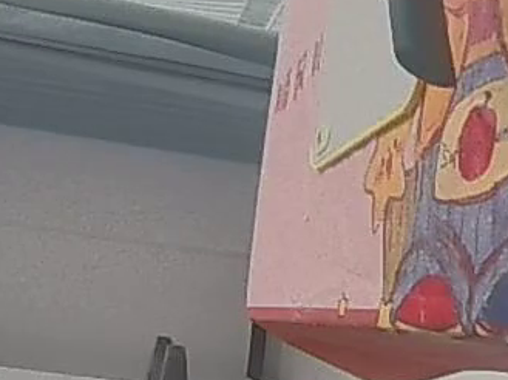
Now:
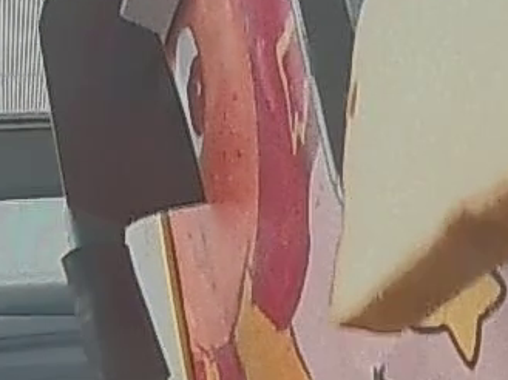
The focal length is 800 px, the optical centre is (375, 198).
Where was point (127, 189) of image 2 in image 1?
out of view
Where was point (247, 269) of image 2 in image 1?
out of view
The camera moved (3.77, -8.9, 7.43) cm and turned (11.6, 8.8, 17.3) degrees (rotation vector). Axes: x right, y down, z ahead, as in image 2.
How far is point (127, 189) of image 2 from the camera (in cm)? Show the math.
Match in image 1: out of view, so can't triangulate
Depth ≈ 34.5 cm
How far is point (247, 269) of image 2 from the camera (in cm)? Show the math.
Match in image 1: out of view, so can't triangulate
Depth ≈ 30.9 cm
